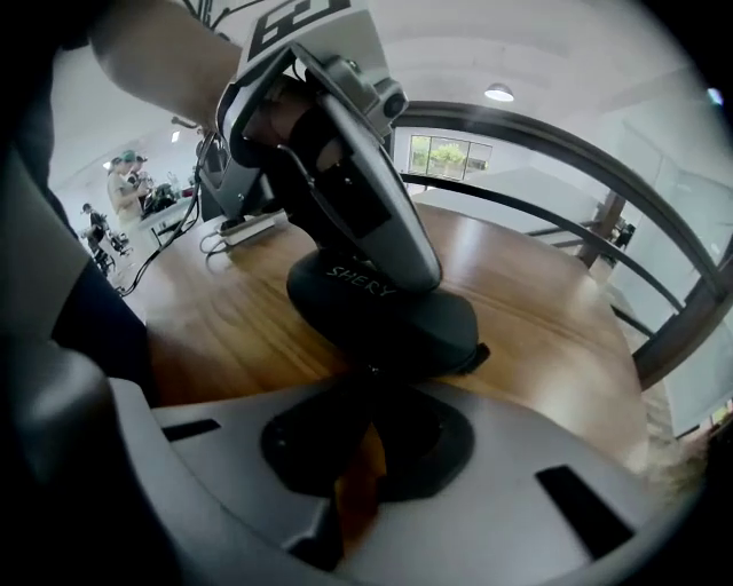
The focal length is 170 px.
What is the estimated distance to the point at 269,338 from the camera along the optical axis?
0.140 m

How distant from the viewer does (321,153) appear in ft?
0.221

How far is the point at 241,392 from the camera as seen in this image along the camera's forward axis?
0.103m

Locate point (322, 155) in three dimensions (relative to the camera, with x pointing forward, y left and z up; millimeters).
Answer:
(67, 21, 63)

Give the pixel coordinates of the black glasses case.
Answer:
(389, 319)

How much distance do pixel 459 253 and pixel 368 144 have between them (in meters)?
0.231

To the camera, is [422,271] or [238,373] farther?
[238,373]

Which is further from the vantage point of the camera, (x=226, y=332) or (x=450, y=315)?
(x=226, y=332)

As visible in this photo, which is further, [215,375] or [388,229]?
[215,375]

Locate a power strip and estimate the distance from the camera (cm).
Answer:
(246,226), 27.2 cm

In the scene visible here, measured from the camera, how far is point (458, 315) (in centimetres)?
9.9

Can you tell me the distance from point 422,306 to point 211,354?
0.186 metres

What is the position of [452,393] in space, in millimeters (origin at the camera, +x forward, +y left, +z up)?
(74, -43, -52)

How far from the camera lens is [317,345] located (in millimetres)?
136

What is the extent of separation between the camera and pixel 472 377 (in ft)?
0.372

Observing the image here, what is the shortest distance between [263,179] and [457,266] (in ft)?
0.767

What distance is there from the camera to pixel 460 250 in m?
0.254

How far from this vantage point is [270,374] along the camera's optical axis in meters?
0.115

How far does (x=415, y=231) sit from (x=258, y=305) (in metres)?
0.173
